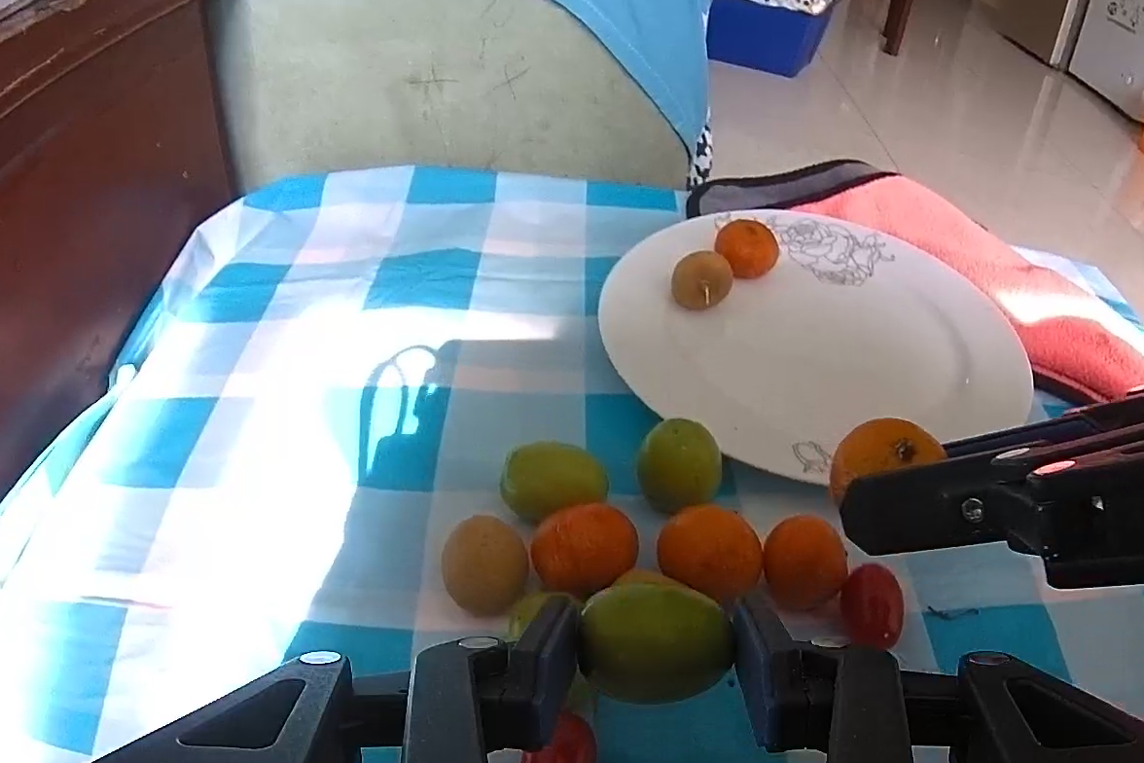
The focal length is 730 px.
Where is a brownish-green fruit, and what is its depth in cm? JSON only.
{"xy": [651, 645], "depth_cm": 13.6}
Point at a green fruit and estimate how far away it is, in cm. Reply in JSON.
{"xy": [549, 478], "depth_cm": 23.6}
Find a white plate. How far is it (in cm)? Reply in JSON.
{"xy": [856, 329], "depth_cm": 34.1}
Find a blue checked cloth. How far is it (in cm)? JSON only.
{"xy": [332, 373], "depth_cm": 29.6}
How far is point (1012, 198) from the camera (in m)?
1.34
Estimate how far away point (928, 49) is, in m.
2.20
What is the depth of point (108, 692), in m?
0.18
